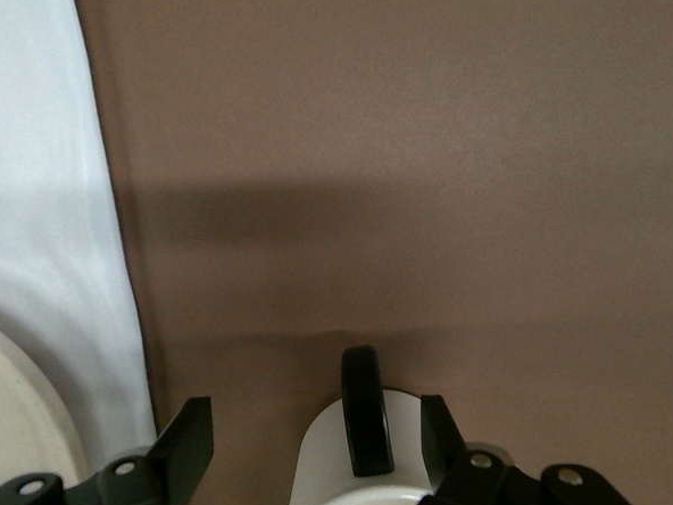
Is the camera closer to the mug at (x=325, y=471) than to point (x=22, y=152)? Yep.
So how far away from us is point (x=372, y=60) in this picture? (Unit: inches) Roughly 8.4 inches.
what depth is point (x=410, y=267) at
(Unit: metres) Roughly 0.230 metres.
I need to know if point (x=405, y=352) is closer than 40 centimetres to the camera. Yep.
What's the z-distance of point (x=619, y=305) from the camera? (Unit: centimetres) Roughly 23.0 centimetres.
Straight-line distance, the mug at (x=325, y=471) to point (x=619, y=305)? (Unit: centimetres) Roughly 17.4 centimetres.
